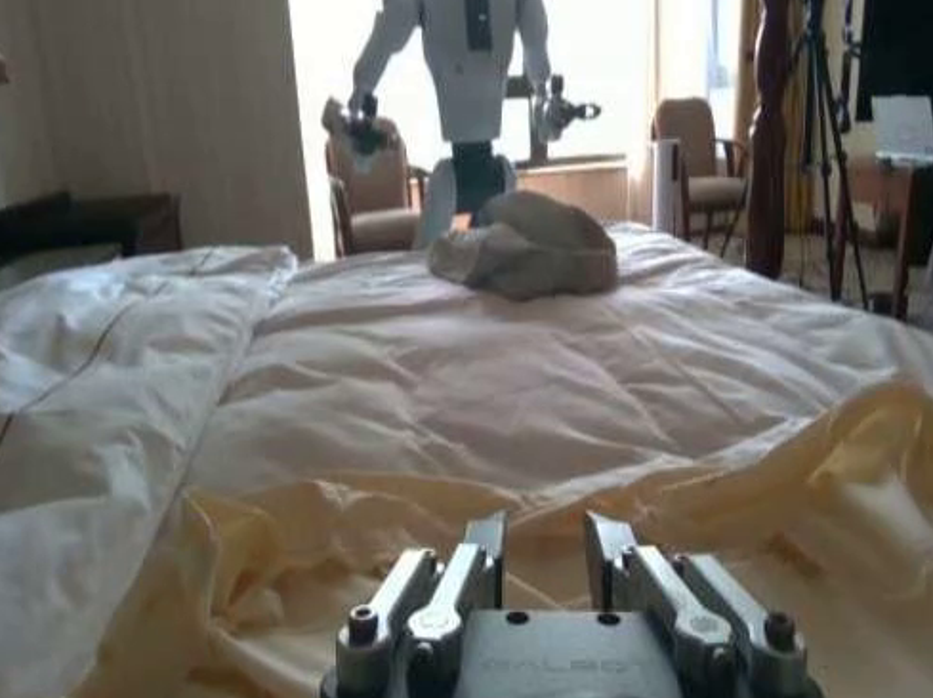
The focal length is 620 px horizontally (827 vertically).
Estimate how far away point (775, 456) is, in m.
0.55
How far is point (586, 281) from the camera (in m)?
1.27
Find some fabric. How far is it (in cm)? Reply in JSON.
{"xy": [537, 248], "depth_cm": 130.0}
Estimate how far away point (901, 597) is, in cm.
43.6
